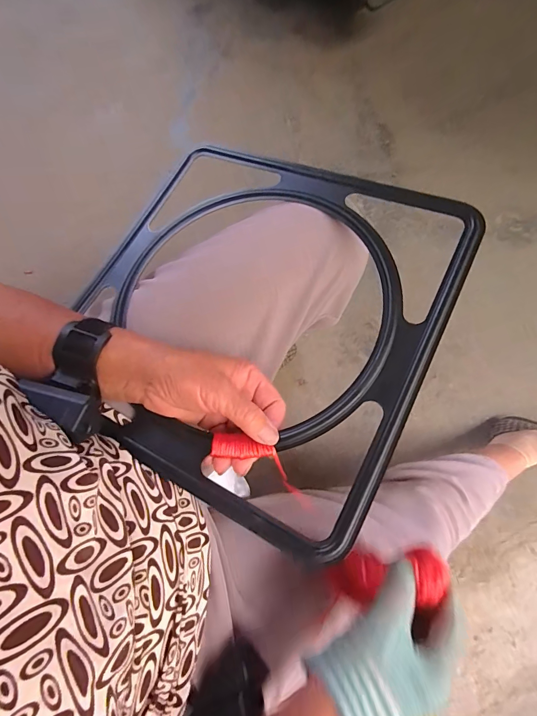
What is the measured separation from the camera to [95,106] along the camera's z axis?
1.29m

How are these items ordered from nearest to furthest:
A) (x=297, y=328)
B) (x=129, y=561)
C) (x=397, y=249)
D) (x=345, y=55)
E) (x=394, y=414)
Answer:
(x=129, y=561) → (x=394, y=414) → (x=297, y=328) → (x=397, y=249) → (x=345, y=55)

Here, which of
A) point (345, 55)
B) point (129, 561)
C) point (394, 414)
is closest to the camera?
point (129, 561)

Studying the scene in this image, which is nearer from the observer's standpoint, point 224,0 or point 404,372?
point 404,372

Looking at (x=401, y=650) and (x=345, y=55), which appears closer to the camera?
(x=401, y=650)

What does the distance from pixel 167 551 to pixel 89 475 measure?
3.46 inches

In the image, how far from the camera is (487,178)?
96.5 cm

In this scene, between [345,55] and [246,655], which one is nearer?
[246,655]

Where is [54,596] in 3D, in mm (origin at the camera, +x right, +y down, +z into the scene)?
(-111, 123, 186)

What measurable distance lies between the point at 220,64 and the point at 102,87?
17.50 inches

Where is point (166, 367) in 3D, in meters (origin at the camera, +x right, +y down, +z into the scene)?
(-0.079, 0.007, 0.277)

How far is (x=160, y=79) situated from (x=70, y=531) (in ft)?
4.60

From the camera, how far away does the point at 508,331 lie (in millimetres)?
890

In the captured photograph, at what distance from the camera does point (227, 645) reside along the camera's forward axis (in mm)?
314

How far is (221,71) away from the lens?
3.673 feet

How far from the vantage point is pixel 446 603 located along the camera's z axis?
0.900 feet

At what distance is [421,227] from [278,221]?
69.0cm

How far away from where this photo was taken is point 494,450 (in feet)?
2.27

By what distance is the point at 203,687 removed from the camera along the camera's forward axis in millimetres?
301

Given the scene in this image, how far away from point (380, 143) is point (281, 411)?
0.94 metres

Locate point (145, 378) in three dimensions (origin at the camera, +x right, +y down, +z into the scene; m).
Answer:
(-0.098, 0.017, 0.287)

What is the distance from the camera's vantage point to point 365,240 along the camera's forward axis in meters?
0.32

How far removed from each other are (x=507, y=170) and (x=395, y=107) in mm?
358
